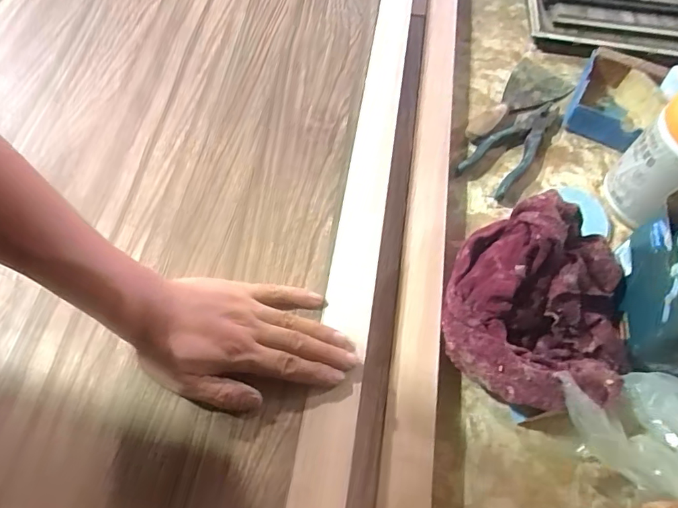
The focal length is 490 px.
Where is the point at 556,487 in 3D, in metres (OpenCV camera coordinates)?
(0.197, 0.213, 0.459)

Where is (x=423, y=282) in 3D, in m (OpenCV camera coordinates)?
(0.089, 0.031, 0.527)

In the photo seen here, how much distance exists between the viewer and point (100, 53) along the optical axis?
2.022ft

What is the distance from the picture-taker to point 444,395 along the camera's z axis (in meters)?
0.49

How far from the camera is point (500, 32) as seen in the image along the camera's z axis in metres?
0.81

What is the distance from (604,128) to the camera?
68.3cm

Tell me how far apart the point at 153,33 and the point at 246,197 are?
316mm

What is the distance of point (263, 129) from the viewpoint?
0.56 metres

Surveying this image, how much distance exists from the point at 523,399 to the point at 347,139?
0.33m

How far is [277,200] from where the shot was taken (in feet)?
1.70

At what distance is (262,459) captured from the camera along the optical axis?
1.279 feet

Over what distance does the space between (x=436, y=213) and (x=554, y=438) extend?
0.26 meters

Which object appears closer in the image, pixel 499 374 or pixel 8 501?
pixel 8 501

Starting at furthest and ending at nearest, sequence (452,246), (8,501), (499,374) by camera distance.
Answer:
(452,246), (499,374), (8,501)

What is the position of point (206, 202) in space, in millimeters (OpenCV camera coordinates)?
(-140, -54, 508)

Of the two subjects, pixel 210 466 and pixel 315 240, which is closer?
pixel 210 466

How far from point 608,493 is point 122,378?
17.64 inches

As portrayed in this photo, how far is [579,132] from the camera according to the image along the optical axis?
696mm

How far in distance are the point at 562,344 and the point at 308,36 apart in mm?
497

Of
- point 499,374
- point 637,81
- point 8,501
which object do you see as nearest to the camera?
point 8,501

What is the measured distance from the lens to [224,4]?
2.262 ft

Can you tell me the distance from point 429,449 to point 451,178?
0.34 m

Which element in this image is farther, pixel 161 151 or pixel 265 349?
pixel 161 151
